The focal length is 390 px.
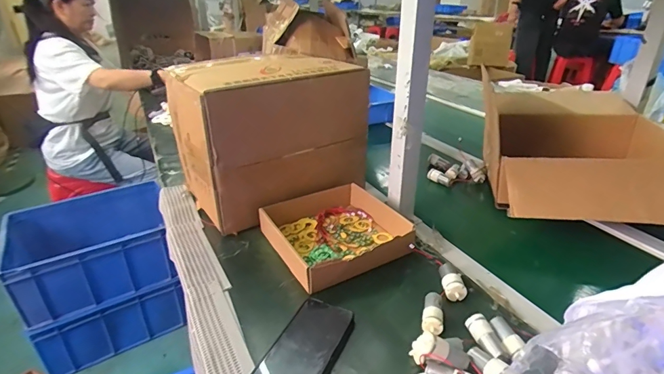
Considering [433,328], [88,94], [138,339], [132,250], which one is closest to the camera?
[433,328]

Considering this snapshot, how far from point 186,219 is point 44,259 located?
63.0 cm

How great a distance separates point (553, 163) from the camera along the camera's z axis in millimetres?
732

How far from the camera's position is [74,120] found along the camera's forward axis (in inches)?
60.61

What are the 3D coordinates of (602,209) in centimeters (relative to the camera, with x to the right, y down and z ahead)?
(46.8, 3.9, 67.7)

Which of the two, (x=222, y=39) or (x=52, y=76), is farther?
(x=222, y=39)

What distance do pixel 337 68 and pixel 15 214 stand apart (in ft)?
4.055

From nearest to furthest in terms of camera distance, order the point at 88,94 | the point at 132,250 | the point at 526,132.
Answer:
the point at 526,132 < the point at 132,250 < the point at 88,94

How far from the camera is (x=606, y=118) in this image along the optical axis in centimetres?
94.9

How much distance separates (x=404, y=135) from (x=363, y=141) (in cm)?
14.2

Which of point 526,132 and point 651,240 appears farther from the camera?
point 526,132

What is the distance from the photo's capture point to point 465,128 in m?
2.146

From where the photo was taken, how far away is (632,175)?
2.274 ft

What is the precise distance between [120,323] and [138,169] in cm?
61.5

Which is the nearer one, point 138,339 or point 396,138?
point 396,138

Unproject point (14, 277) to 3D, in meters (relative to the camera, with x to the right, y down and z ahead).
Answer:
(-0.890, 0.254, 1.097)

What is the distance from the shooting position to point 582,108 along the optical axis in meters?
0.959

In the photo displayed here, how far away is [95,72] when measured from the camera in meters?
1.444

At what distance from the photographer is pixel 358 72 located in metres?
0.777

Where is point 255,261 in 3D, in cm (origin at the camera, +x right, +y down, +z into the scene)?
(-13.1, 12.7, 66.8)

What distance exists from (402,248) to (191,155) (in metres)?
0.420

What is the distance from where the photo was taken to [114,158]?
1.676m

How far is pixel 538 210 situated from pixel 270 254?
483 mm
